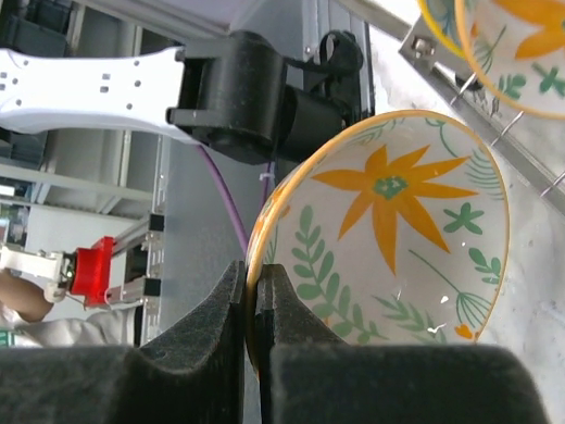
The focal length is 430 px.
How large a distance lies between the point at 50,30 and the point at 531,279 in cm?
215.9

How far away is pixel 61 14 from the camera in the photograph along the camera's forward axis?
77.74 inches

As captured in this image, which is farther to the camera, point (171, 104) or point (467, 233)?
point (171, 104)

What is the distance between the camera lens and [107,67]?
32.8cm

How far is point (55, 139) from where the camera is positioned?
185.0 centimetres

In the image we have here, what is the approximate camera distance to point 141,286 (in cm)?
74.3

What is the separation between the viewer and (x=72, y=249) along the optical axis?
6.907 feet

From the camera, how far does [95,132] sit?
77.76 inches

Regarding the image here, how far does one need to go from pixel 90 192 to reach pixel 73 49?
0.660 m

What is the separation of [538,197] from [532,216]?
11 mm

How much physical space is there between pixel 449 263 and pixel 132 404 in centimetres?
17.9

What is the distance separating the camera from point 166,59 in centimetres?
31.5

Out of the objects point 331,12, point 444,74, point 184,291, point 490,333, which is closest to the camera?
point 490,333

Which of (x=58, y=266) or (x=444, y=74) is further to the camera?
(x=58, y=266)

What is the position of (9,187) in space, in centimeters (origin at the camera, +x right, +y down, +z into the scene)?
(-130.3, -11.7, 200.0)

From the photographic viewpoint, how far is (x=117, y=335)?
3.497 ft

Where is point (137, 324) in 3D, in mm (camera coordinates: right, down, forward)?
(-359, 278, 1047)

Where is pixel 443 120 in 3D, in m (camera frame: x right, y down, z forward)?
(0.059, -0.034, 0.157)

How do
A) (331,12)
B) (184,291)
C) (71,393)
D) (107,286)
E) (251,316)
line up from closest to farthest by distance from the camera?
(71,393)
(251,316)
(331,12)
(184,291)
(107,286)

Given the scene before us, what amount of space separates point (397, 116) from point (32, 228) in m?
2.260

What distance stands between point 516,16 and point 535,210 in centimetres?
10.9

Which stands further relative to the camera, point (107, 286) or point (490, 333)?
point (107, 286)

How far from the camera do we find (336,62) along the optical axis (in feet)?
1.300
